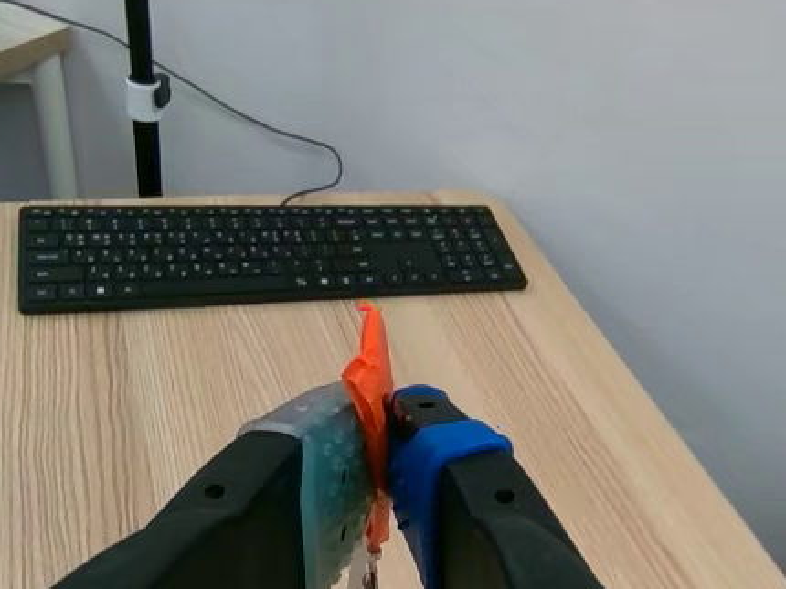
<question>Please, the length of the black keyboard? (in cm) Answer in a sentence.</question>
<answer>At full length, the black keyboard measures close to 40.9 centimeters.</answer>
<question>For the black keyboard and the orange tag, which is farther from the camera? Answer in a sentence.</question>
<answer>Ranking the black keyboard and the orange tag by depth, the farther comes out as the black keyboard.</answer>
